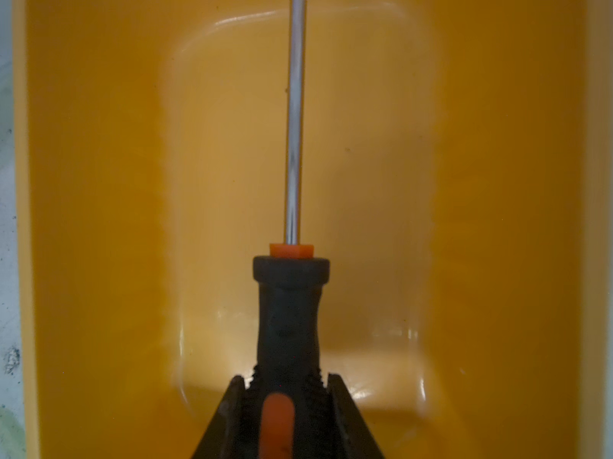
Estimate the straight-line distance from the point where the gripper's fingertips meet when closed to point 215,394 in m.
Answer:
0.070

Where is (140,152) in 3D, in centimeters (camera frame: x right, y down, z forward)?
(-8.1, -3.5, 12.1)

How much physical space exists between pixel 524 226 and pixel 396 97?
3.03 inches

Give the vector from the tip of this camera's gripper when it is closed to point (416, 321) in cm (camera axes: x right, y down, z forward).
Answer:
(6.1, -1.3, 3.6)

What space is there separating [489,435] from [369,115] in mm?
127

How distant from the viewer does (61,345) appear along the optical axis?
0.085 m

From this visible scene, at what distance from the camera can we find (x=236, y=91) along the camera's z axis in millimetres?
133

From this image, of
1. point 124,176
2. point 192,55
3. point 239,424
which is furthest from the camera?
point 192,55

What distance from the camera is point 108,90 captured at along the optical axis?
105 mm

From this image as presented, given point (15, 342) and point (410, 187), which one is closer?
point (410, 187)

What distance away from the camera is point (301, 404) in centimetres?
7.0

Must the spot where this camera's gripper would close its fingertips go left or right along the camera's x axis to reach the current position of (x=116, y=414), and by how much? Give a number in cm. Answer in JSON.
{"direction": "left", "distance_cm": 7.7}

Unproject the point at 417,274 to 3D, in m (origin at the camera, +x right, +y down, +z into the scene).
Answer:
(0.052, 0.021, 0.127)

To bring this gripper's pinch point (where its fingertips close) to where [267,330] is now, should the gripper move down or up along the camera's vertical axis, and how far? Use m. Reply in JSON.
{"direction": "up", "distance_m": 0.026}

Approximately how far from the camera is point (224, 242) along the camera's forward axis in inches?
5.29

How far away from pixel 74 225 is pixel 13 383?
0.522 ft

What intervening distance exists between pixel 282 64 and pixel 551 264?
12.8 cm

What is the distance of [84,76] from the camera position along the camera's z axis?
0.094m

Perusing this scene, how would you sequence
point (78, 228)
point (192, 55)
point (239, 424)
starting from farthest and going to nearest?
point (192, 55) > point (78, 228) > point (239, 424)

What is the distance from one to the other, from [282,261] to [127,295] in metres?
0.086

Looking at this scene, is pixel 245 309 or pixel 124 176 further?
pixel 245 309

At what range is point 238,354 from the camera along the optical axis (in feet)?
0.444

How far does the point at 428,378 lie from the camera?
12.6cm

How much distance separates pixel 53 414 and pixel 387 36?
0.645ft

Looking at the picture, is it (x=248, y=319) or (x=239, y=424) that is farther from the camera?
(x=248, y=319)

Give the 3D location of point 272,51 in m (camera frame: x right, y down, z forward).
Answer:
(-0.018, -0.083, 0.131)

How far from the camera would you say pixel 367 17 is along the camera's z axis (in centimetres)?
12.6
